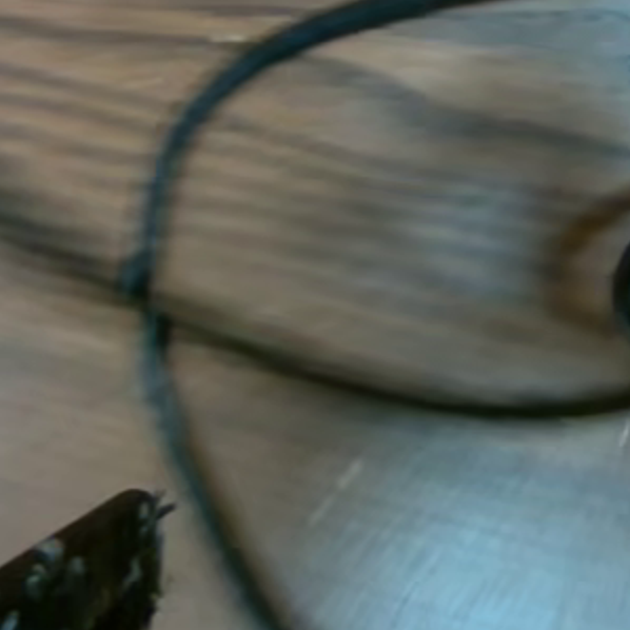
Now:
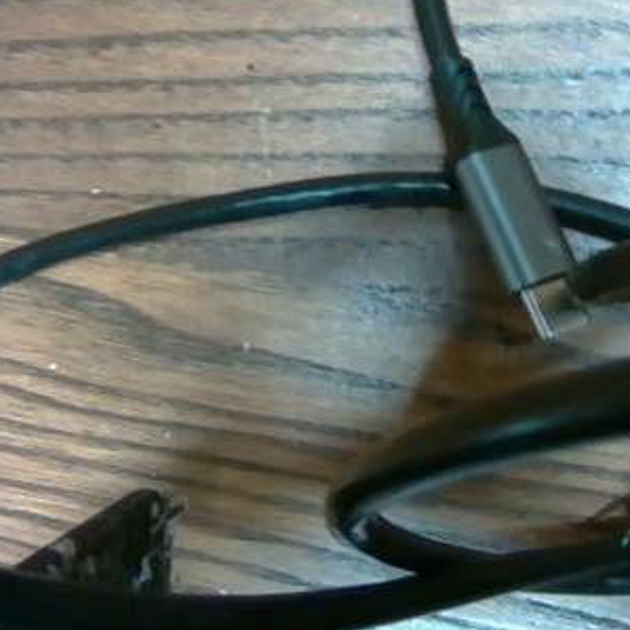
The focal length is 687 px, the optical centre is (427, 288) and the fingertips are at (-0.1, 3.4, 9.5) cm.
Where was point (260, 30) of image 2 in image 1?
out of view
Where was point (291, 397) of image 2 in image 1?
[552, 166]
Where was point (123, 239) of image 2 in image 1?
[393, 14]
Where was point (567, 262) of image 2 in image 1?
out of view
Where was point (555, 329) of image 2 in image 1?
out of view
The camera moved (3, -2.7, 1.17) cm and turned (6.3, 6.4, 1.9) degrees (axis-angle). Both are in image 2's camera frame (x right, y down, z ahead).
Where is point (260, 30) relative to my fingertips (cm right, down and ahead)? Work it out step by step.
Same point in image 1: out of view, so can't triangulate
Depth ~ 11.4 cm
Right of the camera = (x - centre x) * depth / focal length = (260 - 427) * 11.4 / 687 = -2.8 cm
Down from the camera = (y - centre y) * depth / focal length = (30 - 288) * 11.4 / 687 = -4.3 cm
From the fingertips = (right, down, depth) - fingertips = (-2.8, -4.3, 11.4) - (-0.1, 3.4, 9.5) = (-2.7, -7.7, 1.9) cm
Between the fingers? no
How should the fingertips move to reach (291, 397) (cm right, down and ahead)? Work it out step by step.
Same point in image 1: (552, 166)
Lens distortion: small
Without the rotation = (552, 166) rotated by (-6.3, -6.4, -1.9) degrees = (470, 241)
Disparity in x = 470 - 291 = 179 px
Pixels from centre = 470 - 427 = 43 px
Depth = (focal length * move right - pixels from centre * move ahead) / disparity = (687 * 3 - 43 * 1.17) / 179 = (2061 - 50.31) / 179 = 2010.69 / 179 = 11.2 cm
Right of the camera = (x - centre x) * depth / focal length = (291 - 427) * 11.2 / 687 = -2.2 cm
Down from the camera = (y - centre y) * depth / focal length = (397 - 288) * 11.2 / 687 = 1.8 cm
From the fingertips = (right, down, depth) - fingertips = (-2.2, 1.8, 11.2) - (-0.1, 3.4, 9.5) = (-2.1, -1.6, 1.7) cm
Between the fingers? no
